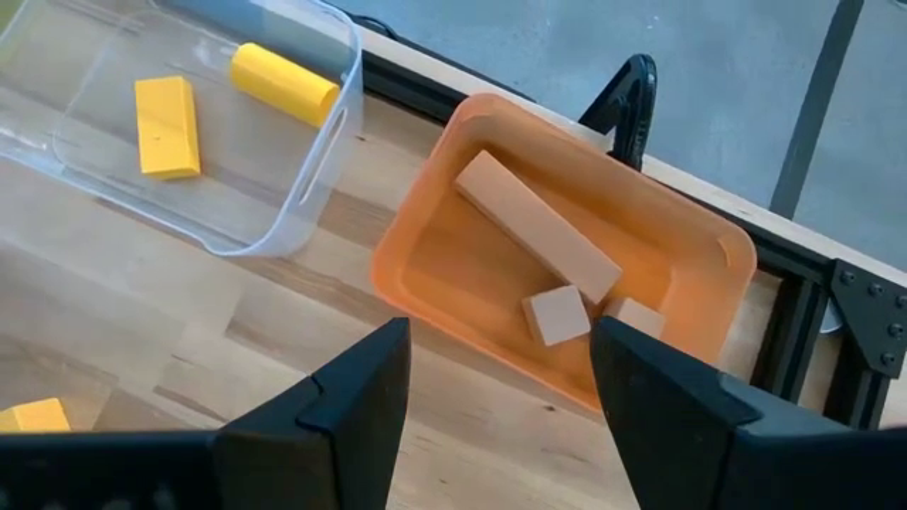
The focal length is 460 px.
Operator: What's the 3D distance the tan bar located at (x=536, y=244) to the tan cube located at (x=557, y=315)?
1) 0.9 in
2) 1.9 in
3) 4.1 in
4) 0.4 in
Robot: 2)
Operator: Is the tan cube's width under 3 in?
1) No
2) Yes
Robot: 2)
Operator: Where along the depth axis is the tan bar, counting from the camera?
1) 89.3 in
2) 45.4 in
3) 23.1 in
4) 11.7 in
Robot: 4)
Operator: Range to the tan cube?
1) 10.9 in
2) 17.3 in
Robot: 1)
